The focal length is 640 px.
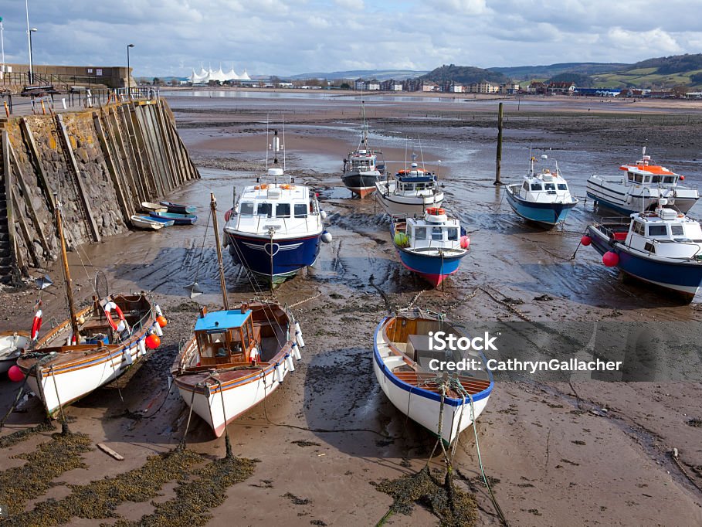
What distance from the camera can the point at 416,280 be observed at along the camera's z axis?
70.5 ft

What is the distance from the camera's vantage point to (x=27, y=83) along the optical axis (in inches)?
1784

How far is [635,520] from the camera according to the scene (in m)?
9.77

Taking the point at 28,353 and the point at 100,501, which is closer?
the point at 100,501

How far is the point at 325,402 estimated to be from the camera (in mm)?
13352

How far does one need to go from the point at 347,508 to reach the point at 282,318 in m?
6.25

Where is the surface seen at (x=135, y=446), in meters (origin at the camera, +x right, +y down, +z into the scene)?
(-3.87, 3.28, 11.42)

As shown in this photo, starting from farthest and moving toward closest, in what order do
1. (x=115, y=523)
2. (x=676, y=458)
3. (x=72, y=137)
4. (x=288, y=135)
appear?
(x=288, y=135) > (x=72, y=137) > (x=676, y=458) > (x=115, y=523)

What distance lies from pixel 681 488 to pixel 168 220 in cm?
2237

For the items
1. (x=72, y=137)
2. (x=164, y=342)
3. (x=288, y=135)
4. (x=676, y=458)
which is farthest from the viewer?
(x=288, y=135)

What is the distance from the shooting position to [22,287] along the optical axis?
61.2ft

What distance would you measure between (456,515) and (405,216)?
65.5ft

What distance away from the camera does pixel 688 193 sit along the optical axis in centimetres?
2946

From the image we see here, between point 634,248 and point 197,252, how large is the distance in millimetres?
15308

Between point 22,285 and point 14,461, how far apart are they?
30.7 ft

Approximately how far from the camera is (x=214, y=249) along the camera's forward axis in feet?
81.1

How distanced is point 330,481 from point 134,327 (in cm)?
691

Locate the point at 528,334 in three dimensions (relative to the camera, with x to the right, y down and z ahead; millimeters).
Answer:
(4683, 1864, 16945)

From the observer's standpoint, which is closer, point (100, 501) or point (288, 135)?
point (100, 501)

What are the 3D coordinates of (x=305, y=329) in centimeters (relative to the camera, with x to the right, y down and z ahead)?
(-123, 178, 1725)

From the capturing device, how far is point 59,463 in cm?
1069

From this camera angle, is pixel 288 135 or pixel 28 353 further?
pixel 288 135

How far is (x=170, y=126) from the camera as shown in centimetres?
4012
